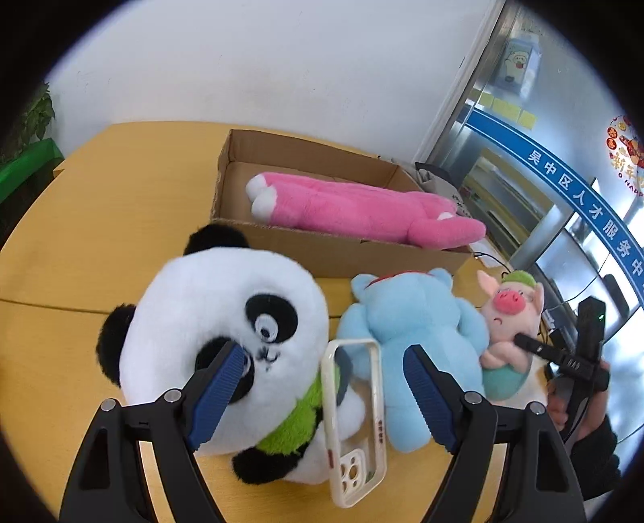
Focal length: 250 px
(1) Which is nearer to the camera, would you say: the spot at (129, 256) or the spot at (269, 112)? Return JSON.
Solution: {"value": "spot at (129, 256)"}
(2) Find the depth of the spot at (237, 480). I need it in centimeters. Return JSON.
Solution: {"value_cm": 15.2}
(3) Who is nearer to the camera, the spot at (322, 165) or the spot at (400, 481)? Return JSON.
Solution: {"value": "spot at (400, 481)"}
(4) distance from camera to the spot at (182, 301)? I need it in centimeters. Return JSON.
Solution: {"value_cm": 12.8}
